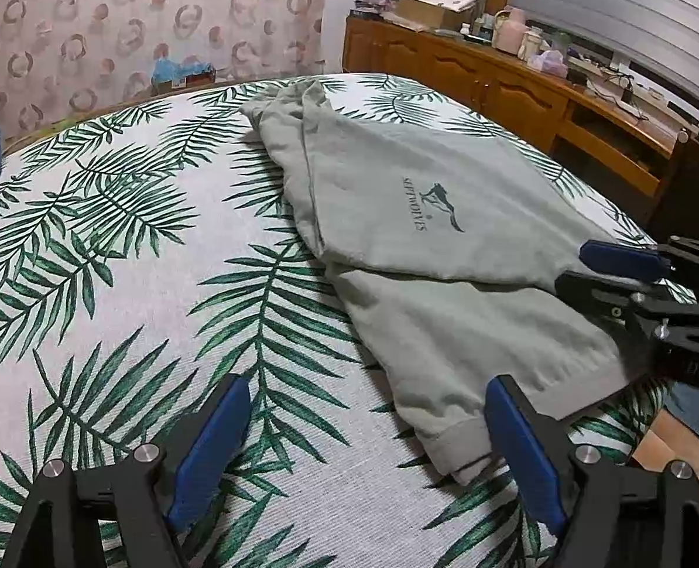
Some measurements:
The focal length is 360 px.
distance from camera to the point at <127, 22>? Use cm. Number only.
116.4

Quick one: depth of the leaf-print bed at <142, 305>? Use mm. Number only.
136

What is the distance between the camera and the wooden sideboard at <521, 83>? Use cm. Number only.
106.8

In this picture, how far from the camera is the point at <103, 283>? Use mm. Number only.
142

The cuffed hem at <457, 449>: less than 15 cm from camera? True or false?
true

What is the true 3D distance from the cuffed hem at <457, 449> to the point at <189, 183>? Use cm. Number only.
20.2

